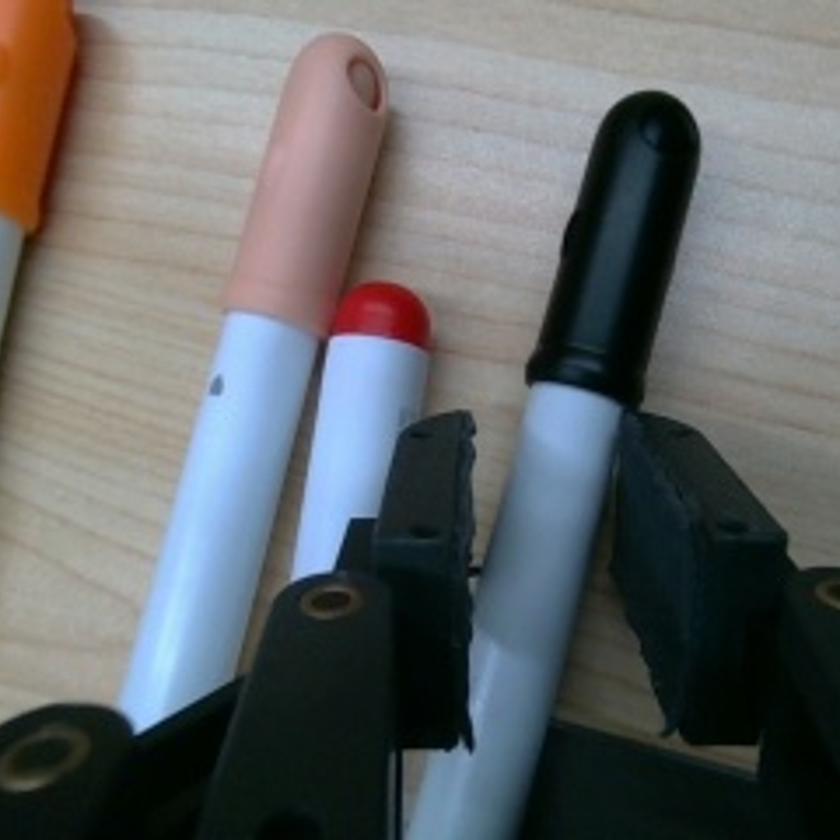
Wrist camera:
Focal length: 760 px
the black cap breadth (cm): 1.3
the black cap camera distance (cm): 8.8
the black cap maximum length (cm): 3.6
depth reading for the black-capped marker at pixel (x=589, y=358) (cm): 8.7
